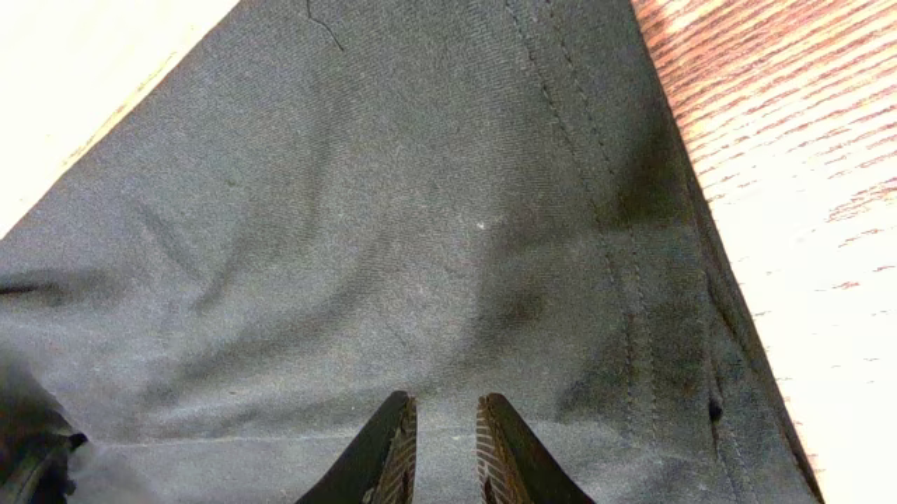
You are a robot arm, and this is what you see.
| the grey garment located at (384, 210) fingertip range (cm) | 7 |
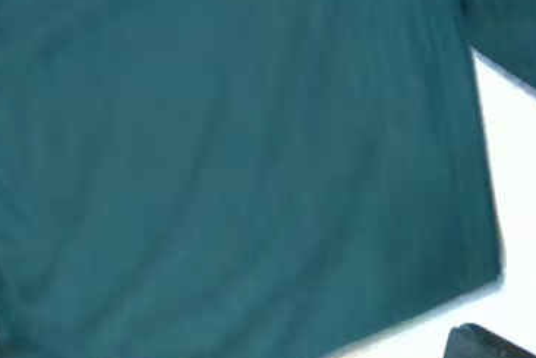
| the cloth located at (188, 109) fingertip range (cm) | 29 |
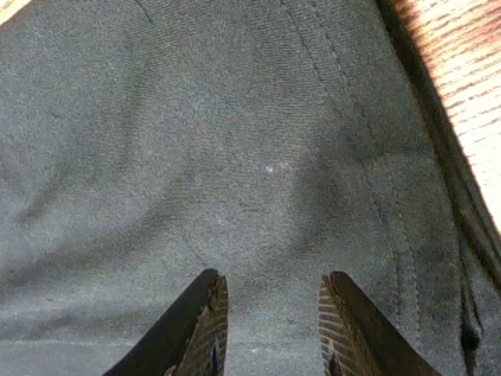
| the grey garment located at (171, 131) fingertip range (cm) | 8 |
